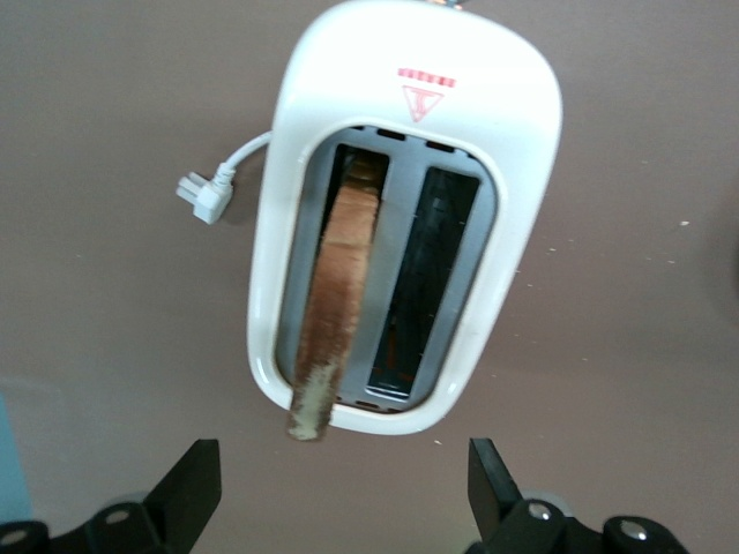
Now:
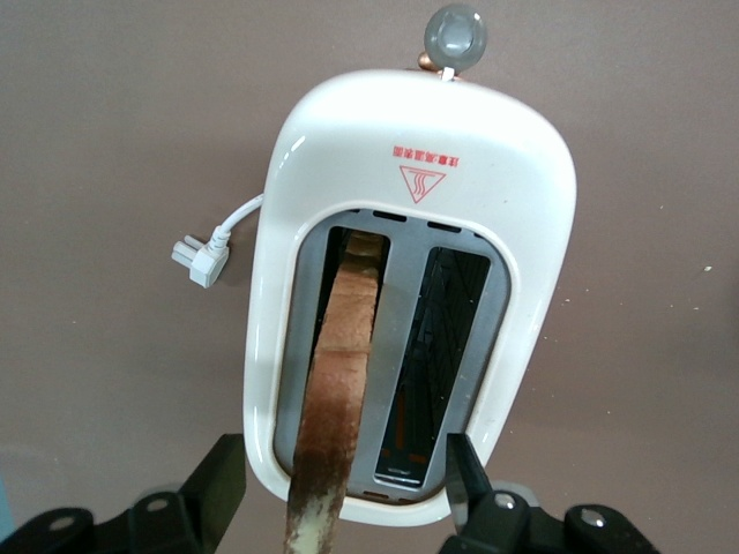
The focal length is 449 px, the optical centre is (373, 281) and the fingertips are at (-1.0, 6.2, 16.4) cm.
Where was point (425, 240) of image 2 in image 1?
[422, 160]
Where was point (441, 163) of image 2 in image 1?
[440, 84]
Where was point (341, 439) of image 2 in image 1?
[343, 315]
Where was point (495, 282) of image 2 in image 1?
[484, 201]
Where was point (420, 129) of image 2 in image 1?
[422, 54]
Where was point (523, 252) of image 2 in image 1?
[511, 171]
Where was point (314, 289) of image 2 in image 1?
[319, 203]
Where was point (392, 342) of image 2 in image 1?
[389, 251]
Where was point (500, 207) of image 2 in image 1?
[492, 128]
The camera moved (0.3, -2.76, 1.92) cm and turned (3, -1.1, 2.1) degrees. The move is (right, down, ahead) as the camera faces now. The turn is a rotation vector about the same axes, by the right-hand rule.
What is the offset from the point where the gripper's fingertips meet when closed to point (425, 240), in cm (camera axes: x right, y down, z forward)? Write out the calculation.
Match in image 1: (422, 160)
Lens distortion: small
With the camera's turn undone = (422, 160) rotated by (-3, 1.1, -2.1) degrees = (426, 183)
Disparity in y = 183 − 240 = -57 px
Pixels from centre = 183 − 281 = -98 px
Depth = (focal length × move down − pixels from centre × move ahead) / disparity = (449 × (-2.76) − (-98) × 1.92) / (-57) = (-1239.24 − (-188.16)) / (-57) = -1051.08 / (-57) = 18.4 cm
Right of the camera = (x − centre x) × depth / focal length = (425 − 373) × 18.4 / 449 = 2.1 cm
Down from the camera = (y − centre y) × depth / focal length = (240 − 281) × 18.4 / 449 = -1.7 cm
From the fingertips = (right, down, depth) − fingertips = (2.1, -1.7, 18.4) − (-1.0, 6.2, 16.4) = (3.1, -7.9, 2.0) cm
Would the fingertips close on that exact spot? no
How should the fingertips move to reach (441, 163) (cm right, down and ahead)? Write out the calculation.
Match in image 1: (440, 84)
Lens distortion: small
With the camera's turn undone = (440, 84) rotated by (-3, 1.1, -2.1) degrees = (441, 108)
Disparity in y = 108 − 163 = -55 px
Pixels from centre = 108 − 281 = -173 px
Depth = (focal length × move down − pixels from centre × move ahead) / disparity = (449 × (-2.76) − (-173) × 1.92) / (-55) = (-1239.24 − (-332.16)) / (-55) = -907.08 / (-55) = 16.5 cm
Right of the camera = (x − centre x) × depth / focal length = (441 − 373) × 16.5 / 449 = 2.5 cm
Down from the camera = (y − centre y) × depth / focal length = (163 − 281) × 16.5 / 449 = -4.3 cm
From the fingertips = (right, down, depth) − fingertips = (2.5, -4.3, 16.5) − (-1.0, 6.2, 16.4) = (3.5, -10.5, 0.1) cm
Would the fingertips close on that exact spot? no
